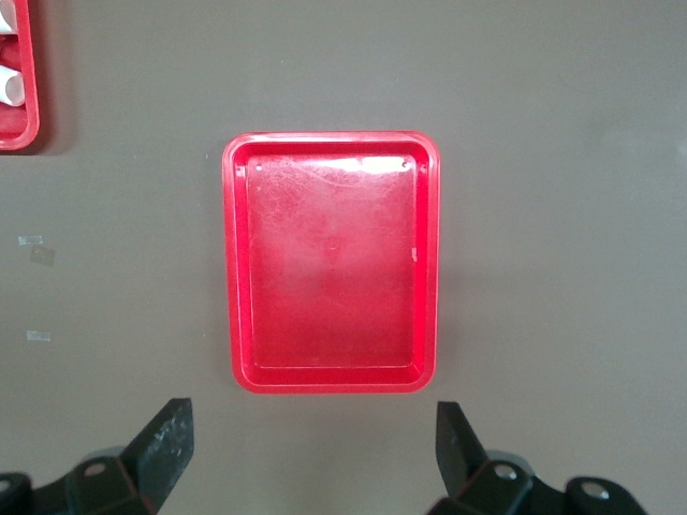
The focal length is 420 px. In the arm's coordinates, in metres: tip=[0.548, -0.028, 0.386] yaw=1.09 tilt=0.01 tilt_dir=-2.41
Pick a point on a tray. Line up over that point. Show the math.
Tray: pixel (331, 263)
Where the gripper would land: (338, 271)
Offset right in the image ≈ -0.009 m
Offset up in the image ≈ 0.010 m
Image right, in the arm's axes = (cos(yaw), sin(yaw)) = (cos(1.09), sin(1.09)) = (0.462, 0.887)
Image up, in the arm's axes = (-sin(yaw), cos(yaw)) = (-0.887, 0.462)
Move = offset right × image right + offset up × image up = -0.009 × (0.462, 0.887) + 0.010 × (-0.887, 0.462) = (-0.013, -0.003) m
Goal = tip + move = (0.548, -0.028) + (-0.013, -0.003) = (0.535, -0.031) m
Distance to move = √((-0.013)² + (-0.003)²) = 0.013 m
Already lined up (within 0.02 m)? 0.013 < 0.02, so yes
